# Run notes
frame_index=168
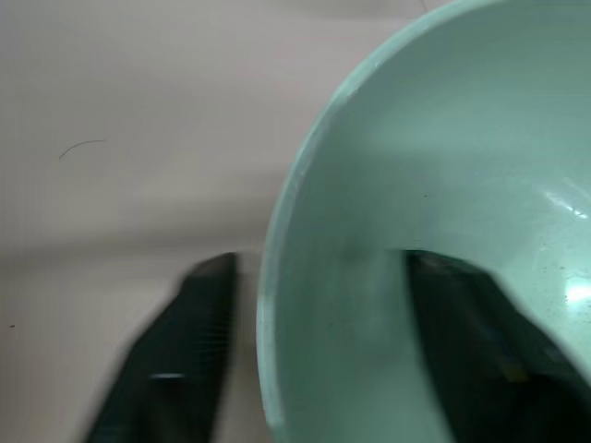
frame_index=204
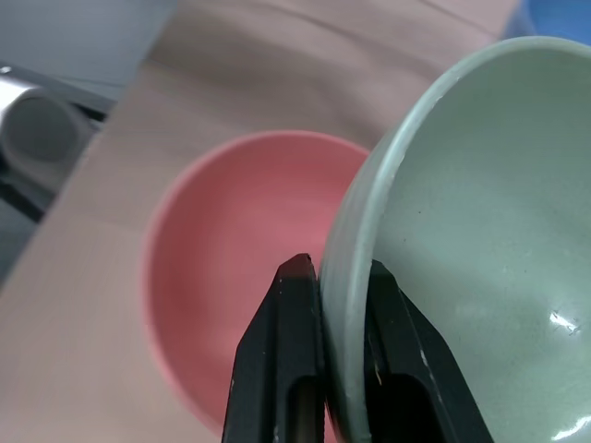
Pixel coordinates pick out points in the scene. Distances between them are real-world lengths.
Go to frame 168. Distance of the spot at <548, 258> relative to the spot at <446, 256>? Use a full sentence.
The distance of the spot at <446, 256> from the spot at <548, 258> is about 5.2 cm.
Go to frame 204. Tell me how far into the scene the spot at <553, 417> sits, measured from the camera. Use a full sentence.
In camera coordinates, the spot at <553, 417> has a depth of 13.0 cm.
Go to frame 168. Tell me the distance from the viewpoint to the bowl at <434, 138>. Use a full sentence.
Looking through the camera, the bowl at <434, 138> is about 9.9 cm away.
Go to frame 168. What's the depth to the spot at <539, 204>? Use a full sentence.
The distance from the camera to the spot at <539, 204> is 11.4 cm.
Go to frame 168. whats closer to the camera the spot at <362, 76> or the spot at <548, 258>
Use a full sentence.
Depth-wise, of the spot at <362, 76> and the spot at <548, 258>, the nearer is the spot at <362, 76>.
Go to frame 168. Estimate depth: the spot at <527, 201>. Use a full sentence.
Along the camera's viewing axis, the spot at <527, 201> is 11.3 cm out.
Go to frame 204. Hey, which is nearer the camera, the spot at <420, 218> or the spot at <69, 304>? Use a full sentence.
Between the spot at <420, 218> and the spot at <69, 304>, the one more in the foreground is the spot at <420, 218>.
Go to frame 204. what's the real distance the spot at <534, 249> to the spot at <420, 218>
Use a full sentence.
The spot at <534, 249> and the spot at <420, 218> are 5.2 cm apart.
